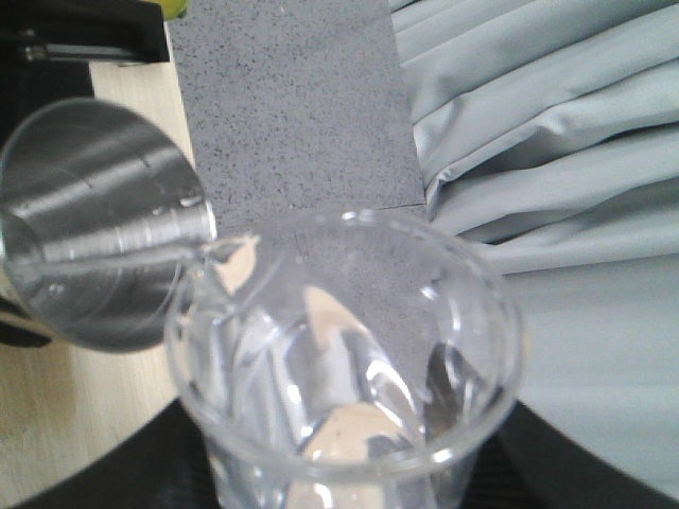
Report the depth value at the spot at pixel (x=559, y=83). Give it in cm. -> Estimated at 45 centimetres.
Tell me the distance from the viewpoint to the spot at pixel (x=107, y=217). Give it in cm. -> Estimated at 11 centimetres.
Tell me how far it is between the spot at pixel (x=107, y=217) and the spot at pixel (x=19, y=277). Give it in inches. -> Roughly 1 inch in a straight line.
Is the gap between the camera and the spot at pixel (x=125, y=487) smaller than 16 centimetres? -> yes
